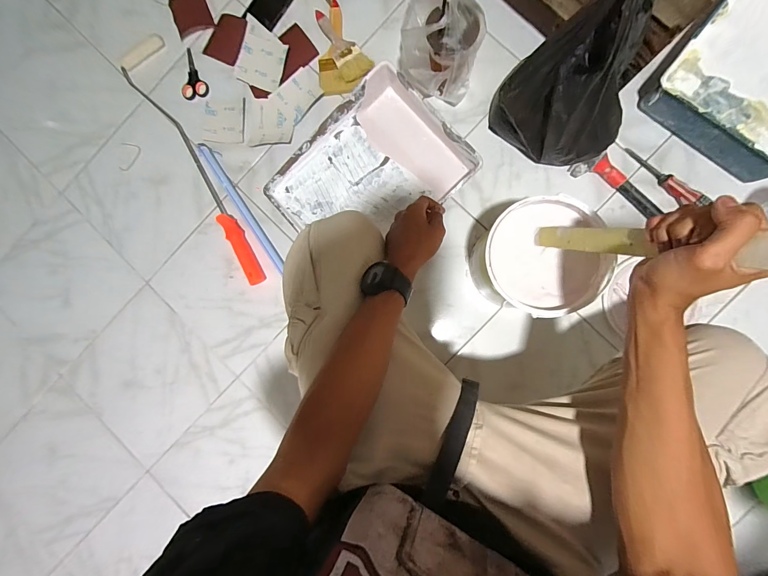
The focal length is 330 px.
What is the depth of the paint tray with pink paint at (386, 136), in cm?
67.7
